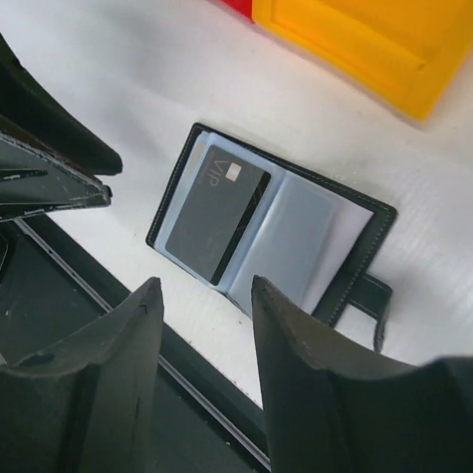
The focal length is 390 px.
In real life, the grey VIP card is about 8.6 centimeters long.
The range from the camera to the card holder @ (353, 286) is 23.2 centimeters.
